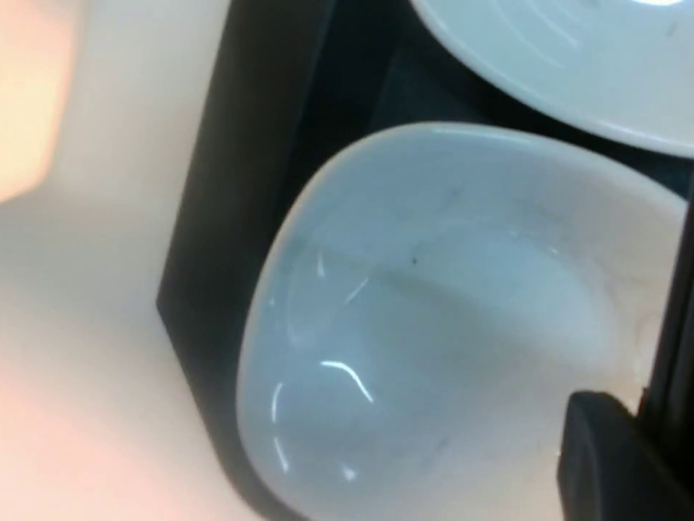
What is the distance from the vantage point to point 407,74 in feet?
0.587

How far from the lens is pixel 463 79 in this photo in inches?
6.91

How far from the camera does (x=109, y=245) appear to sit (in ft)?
0.735

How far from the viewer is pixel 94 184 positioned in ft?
0.718

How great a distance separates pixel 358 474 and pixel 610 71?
135 millimetres

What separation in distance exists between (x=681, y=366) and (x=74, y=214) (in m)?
0.194

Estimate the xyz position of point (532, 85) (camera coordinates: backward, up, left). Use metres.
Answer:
(-0.157, 0.042, -0.045)

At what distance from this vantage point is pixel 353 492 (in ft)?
0.661

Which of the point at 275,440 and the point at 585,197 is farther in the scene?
the point at 275,440

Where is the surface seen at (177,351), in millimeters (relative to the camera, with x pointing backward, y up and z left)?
(-211, -29, 53)

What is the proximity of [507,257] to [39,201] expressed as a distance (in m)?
0.155

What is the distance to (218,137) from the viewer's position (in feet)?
0.587

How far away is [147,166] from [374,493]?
12.5 centimetres

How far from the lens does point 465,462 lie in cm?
20.2

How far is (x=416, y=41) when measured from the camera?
6.92 inches

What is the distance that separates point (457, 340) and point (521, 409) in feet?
0.093

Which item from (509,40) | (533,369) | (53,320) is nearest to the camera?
(509,40)

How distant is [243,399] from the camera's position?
19.3cm

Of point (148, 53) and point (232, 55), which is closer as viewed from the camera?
point (232, 55)

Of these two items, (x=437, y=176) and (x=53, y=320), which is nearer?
(x=437, y=176)

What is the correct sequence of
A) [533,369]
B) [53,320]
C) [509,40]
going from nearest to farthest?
[509,40]
[533,369]
[53,320]

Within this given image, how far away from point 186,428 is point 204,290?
6.9 cm

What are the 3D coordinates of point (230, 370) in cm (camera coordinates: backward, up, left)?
(-20.2, -3.3, 3.5)
